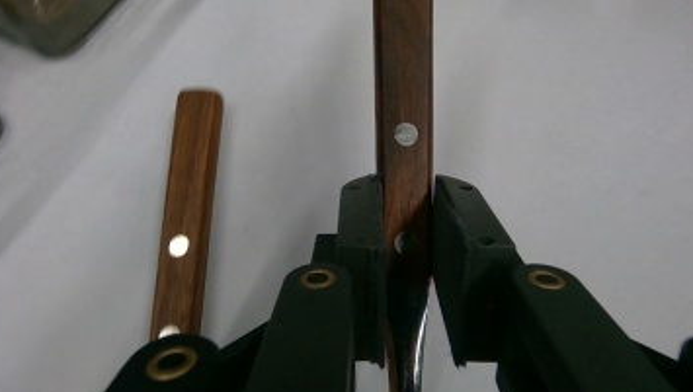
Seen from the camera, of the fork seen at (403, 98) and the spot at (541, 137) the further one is the spot at (541, 137).
